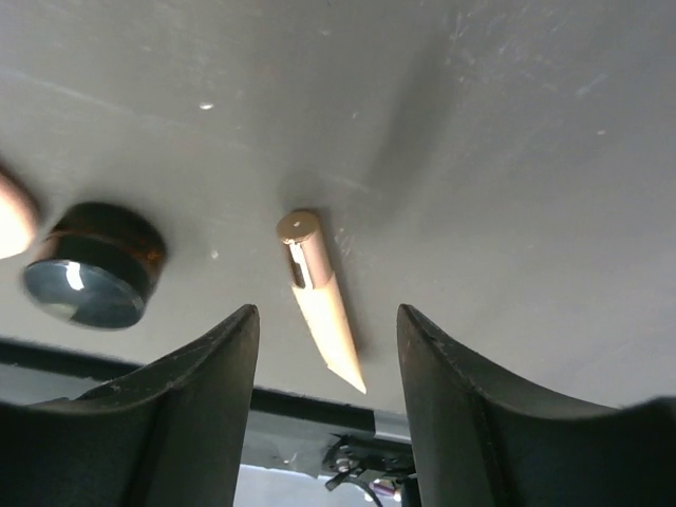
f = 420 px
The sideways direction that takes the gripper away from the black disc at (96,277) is right.
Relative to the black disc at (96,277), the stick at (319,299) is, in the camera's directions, 8.1 centimetres right, 1.1 centimetres down and 2.5 centimetres forward.
